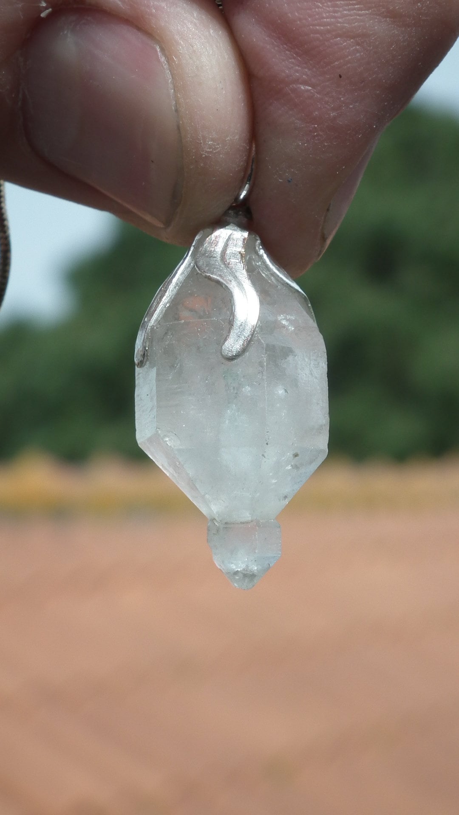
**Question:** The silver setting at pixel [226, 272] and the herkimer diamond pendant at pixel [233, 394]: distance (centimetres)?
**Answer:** 1.0 cm

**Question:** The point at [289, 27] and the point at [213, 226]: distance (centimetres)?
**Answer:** 1.6 cm

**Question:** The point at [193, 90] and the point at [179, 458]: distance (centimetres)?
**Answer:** 2.7 cm

